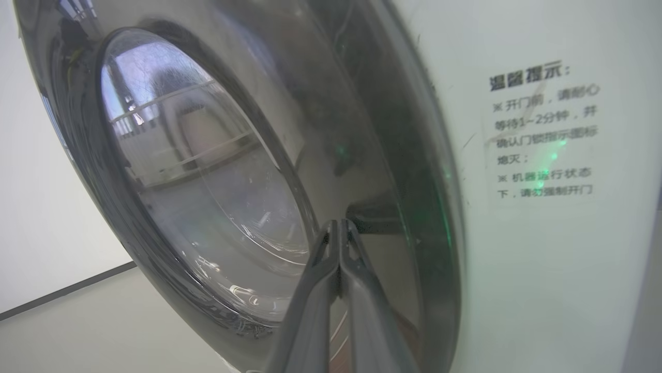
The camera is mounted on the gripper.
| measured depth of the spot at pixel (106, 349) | 740 mm |
